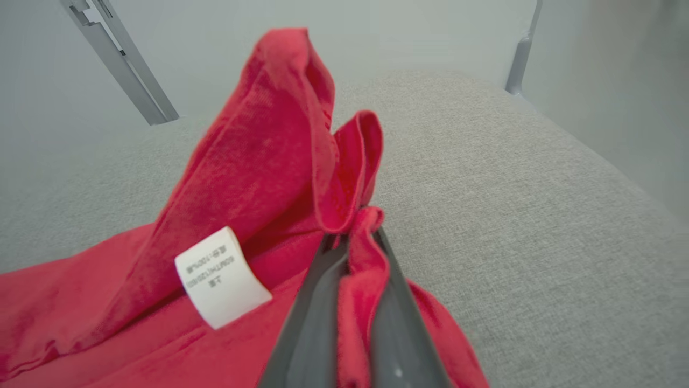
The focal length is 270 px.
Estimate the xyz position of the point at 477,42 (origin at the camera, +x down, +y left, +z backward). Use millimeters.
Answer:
(-406, -361, -708)

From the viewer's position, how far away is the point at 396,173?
0.222 meters

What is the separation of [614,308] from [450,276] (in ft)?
0.277

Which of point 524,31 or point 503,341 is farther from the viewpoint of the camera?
point 524,31

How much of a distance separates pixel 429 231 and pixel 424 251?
0.054ft

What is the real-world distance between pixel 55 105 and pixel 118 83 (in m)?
0.159

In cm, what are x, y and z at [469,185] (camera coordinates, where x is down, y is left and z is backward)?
(-0.6, -9.6, -20.4)

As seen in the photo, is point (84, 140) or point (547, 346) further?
point (84, 140)

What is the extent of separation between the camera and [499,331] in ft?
0.445

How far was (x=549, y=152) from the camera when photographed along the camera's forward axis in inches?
8.74

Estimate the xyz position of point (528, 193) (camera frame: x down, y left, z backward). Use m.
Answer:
(0.001, -0.135, -0.193)

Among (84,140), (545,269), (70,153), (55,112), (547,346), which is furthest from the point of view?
(84,140)

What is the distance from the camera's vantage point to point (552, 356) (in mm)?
125

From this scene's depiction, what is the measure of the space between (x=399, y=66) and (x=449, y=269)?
2.178 ft

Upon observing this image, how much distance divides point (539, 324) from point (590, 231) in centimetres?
7.8

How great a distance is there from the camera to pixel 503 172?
0.211 metres

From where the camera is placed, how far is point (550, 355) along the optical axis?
0.413 ft

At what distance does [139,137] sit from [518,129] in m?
0.443

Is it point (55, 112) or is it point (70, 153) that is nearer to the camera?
point (70, 153)

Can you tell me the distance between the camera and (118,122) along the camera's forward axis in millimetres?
634

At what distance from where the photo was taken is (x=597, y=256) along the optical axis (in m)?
0.155

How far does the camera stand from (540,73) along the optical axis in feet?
2.519

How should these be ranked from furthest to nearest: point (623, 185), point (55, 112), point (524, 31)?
point (524, 31) > point (55, 112) > point (623, 185)
